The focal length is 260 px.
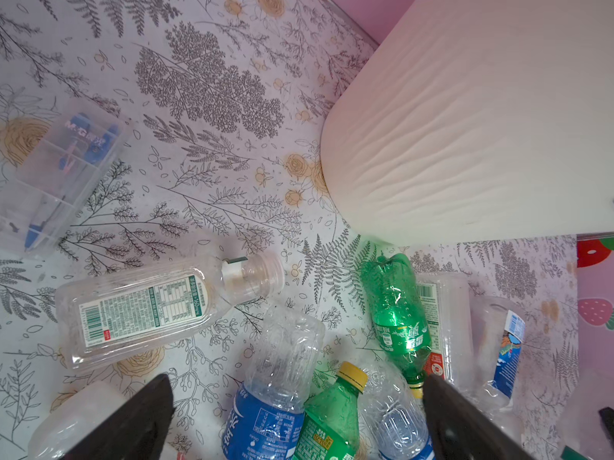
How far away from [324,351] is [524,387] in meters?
0.45

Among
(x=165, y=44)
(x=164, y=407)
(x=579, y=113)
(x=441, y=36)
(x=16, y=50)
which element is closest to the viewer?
(x=164, y=407)

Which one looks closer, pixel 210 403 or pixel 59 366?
pixel 59 366

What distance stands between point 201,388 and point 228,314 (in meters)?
0.07

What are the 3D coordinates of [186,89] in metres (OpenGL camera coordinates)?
(-0.127, 0.137, -0.273)

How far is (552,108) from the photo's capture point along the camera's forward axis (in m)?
0.14

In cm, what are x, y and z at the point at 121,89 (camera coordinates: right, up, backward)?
(-17.6, 12.4, -24.4)

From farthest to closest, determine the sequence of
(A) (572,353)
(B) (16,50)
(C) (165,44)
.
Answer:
1. (A) (572,353)
2. (C) (165,44)
3. (B) (16,50)

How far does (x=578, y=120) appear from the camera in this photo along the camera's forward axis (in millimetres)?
136

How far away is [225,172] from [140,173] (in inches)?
3.09

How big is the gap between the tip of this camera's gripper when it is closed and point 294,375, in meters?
0.14

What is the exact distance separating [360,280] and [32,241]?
1.053 ft

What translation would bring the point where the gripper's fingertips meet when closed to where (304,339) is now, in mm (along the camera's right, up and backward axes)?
(1, -37, -136)

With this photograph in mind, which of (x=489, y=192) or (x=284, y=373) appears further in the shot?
(x=284, y=373)

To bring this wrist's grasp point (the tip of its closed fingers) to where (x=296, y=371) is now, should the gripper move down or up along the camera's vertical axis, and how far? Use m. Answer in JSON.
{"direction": "down", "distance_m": 0.059}

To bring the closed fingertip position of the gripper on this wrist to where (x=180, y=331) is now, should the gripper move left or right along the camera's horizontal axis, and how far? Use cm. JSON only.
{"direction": "left", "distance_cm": 9.1}

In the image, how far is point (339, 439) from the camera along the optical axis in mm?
231

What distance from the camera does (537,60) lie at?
139mm

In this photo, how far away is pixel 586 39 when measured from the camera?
123mm

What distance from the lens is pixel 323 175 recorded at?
13.33 inches

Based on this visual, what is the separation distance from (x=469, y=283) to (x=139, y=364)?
0.49 metres

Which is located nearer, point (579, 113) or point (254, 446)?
point (579, 113)

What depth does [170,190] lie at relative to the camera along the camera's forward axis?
0.25 metres

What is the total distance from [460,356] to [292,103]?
14.29 inches

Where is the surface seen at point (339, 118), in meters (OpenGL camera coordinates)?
(0.037, 0.121, -0.307)

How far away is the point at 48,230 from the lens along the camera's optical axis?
189 mm

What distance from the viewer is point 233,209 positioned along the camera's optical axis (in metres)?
0.28
